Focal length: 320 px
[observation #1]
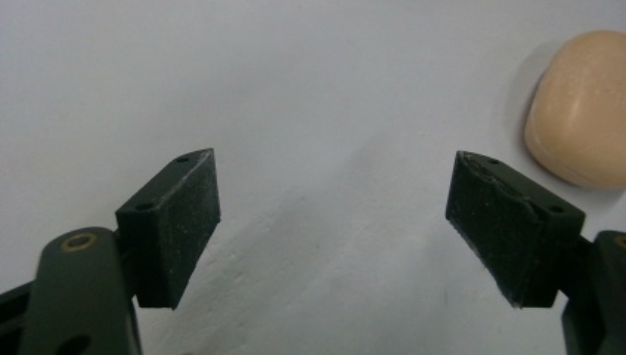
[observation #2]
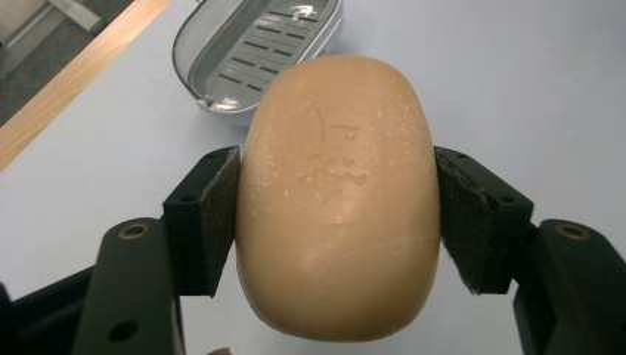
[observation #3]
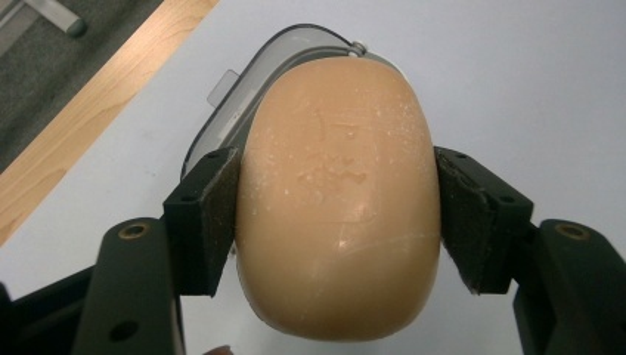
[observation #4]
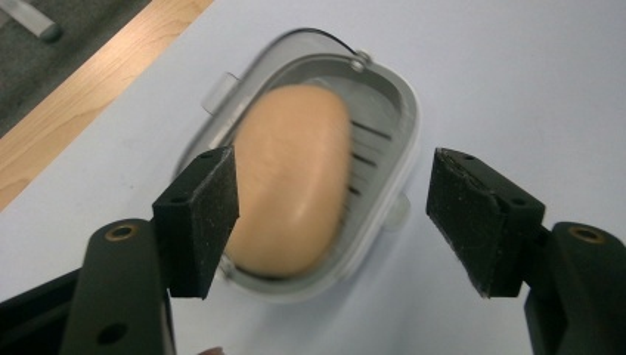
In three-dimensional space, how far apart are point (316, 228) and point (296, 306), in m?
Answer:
About 0.055 meters, straight-line.
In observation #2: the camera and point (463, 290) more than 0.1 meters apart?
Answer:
yep
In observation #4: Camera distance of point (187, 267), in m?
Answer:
It's 0.075 meters away.
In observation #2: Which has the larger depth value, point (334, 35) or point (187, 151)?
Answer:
The more distant is point (187, 151).
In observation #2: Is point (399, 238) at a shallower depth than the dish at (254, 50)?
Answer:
yep
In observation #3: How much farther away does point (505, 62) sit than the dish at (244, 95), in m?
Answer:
0.044 meters, approximately.
